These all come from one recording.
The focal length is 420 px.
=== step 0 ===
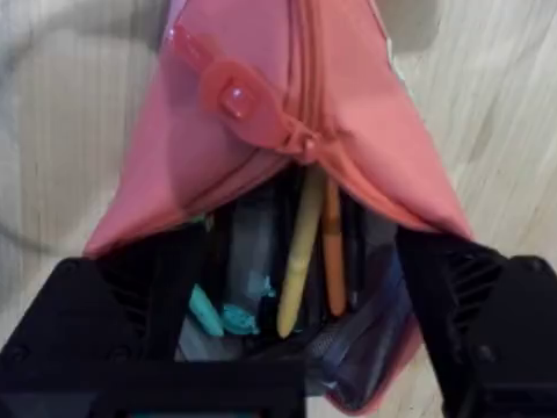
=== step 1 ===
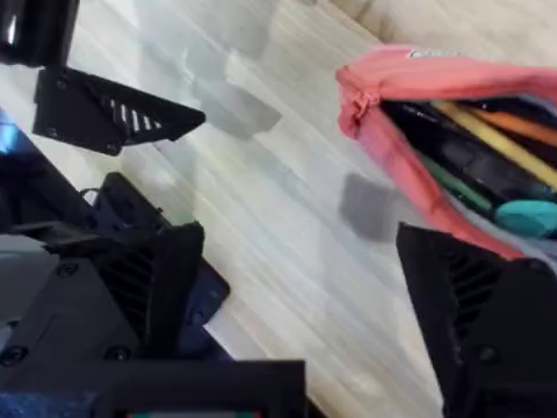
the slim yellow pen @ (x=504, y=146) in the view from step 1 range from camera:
28.0 cm
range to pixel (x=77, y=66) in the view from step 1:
50.6 cm
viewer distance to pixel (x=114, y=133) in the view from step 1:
27.6 cm
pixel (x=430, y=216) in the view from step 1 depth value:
27.1 cm
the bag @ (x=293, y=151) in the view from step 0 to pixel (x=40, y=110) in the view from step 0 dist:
13.5 cm
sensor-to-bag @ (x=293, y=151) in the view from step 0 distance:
13.1 cm
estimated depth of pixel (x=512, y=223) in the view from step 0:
25.4 cm
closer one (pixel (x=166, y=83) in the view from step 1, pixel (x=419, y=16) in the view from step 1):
Pixel (x=419, y=16) in the view from step 1
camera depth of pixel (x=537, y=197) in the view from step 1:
28.8 cm
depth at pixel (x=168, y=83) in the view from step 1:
44.8 cm
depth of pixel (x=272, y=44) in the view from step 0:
13.4 cm
